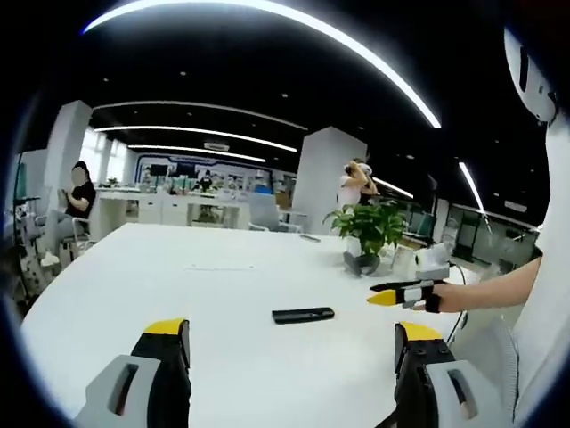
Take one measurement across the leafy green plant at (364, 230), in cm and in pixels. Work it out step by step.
Actual span ≈ 22.0 cm
Endpoints: (362, 205), (367, 254)
Apparent span = √((367 − 362)² + (254 − 205)²) = 49 px
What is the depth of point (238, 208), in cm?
266.7
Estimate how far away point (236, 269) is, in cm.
56.4
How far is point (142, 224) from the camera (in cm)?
78.9
